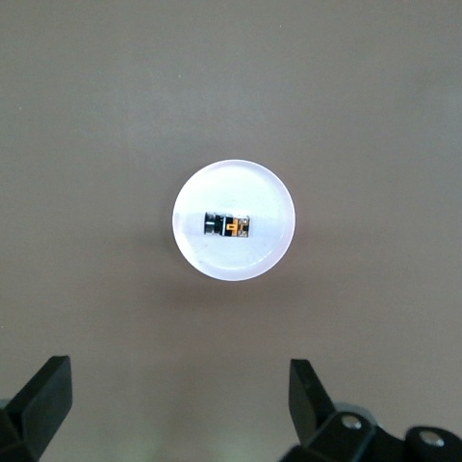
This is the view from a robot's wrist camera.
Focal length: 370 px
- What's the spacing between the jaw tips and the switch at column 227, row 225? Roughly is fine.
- About 42 cm straight-line.
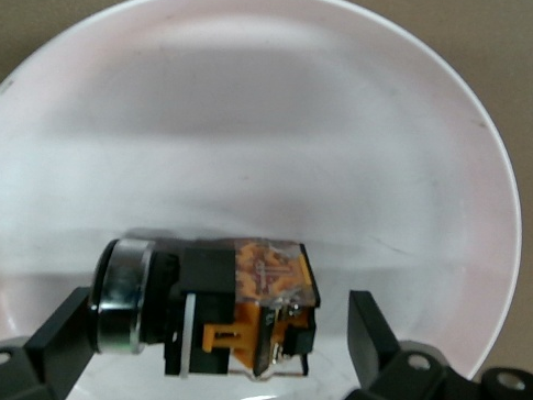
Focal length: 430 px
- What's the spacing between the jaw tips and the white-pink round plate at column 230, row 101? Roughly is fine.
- About 8 cm straight-line.
